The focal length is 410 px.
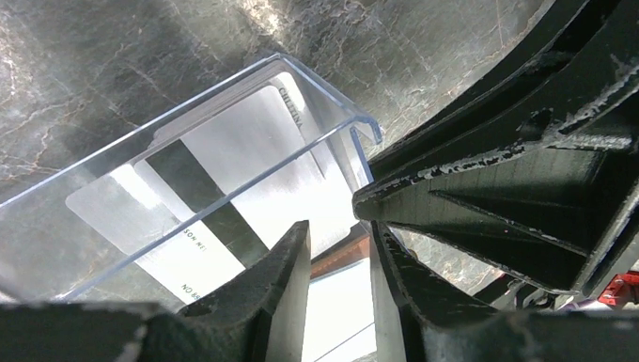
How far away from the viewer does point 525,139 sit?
0.095 m

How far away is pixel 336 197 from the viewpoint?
18.3cm

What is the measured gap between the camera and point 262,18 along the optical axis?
0.474 feet

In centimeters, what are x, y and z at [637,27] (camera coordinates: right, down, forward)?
(5.9, -2.8, 7.1)

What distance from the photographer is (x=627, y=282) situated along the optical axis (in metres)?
0.108

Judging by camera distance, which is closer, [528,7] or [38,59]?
[38,59]

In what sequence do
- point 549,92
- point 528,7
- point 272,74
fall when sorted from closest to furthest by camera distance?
1. point 549,92
2. point 272,74
3. point 528,7

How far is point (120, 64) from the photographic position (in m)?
0.134

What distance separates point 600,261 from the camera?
0.111 metres

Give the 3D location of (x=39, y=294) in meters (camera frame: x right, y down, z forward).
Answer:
(-0.111, 0.045, 0.168)

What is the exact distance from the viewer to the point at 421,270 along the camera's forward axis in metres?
0.096

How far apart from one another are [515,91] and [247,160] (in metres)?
0.093

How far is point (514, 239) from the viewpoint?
13.6cm

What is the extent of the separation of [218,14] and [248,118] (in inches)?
1.40

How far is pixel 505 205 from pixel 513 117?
33 millimetres

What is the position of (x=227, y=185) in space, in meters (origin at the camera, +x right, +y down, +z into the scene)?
(-0.034, 0.002, 0.154)

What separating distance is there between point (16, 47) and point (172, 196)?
6.5 cm

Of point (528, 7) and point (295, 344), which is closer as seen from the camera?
point (295, 344)

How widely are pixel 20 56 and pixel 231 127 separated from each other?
63 mm

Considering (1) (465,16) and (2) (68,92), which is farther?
(1) (465,16)

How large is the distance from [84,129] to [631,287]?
176 millimetres

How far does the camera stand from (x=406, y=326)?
0.063 m

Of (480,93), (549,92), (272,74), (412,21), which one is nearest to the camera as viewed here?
(549,92)
